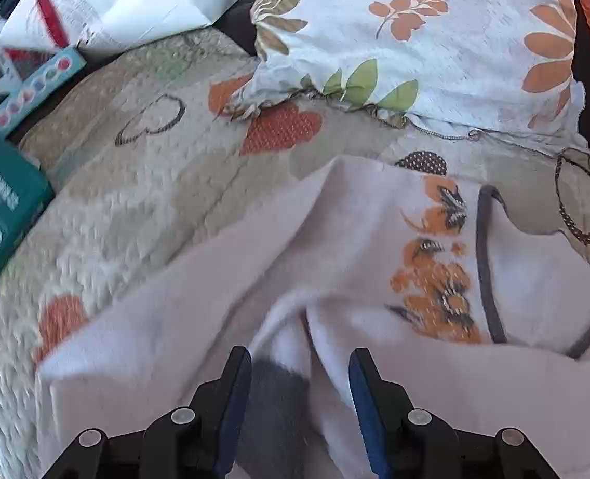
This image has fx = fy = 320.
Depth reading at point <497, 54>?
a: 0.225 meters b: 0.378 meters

a

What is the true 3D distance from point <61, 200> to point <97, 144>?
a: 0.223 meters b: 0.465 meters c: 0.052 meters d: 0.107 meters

d

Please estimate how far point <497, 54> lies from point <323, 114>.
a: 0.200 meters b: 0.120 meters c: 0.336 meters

a

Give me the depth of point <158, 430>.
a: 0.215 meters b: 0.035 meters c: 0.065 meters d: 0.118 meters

c

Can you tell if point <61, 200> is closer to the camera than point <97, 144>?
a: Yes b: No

a

